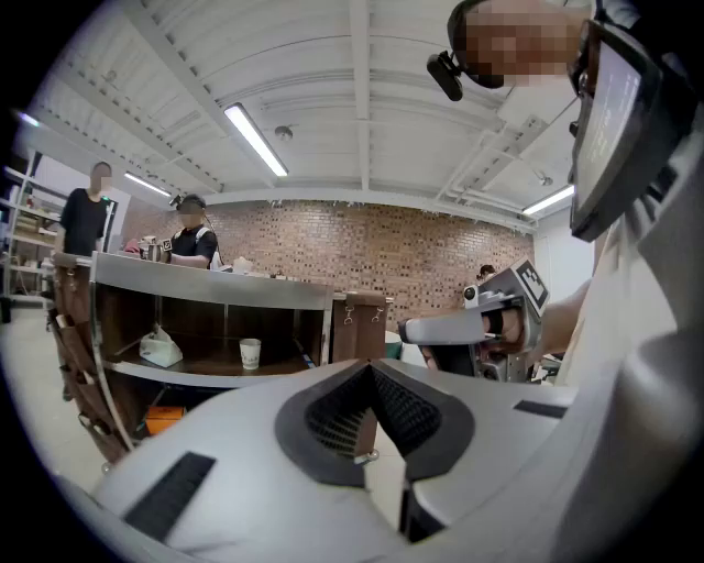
> What's the z-distance of the brick wall at <440, 254> from the camera? Report lengths in m. Roughly is fine. If it isn't there, say not visible.
Seen from the camera, the brick wall at <440, 254> lies at a depth of 2.4 m.
> how far away is the spot at <386, 264> from the camera in this shot
Report lengths in m. Roughly is fine.
By my estimate, the spot at <386, 264> is 2.4 m from the camera.
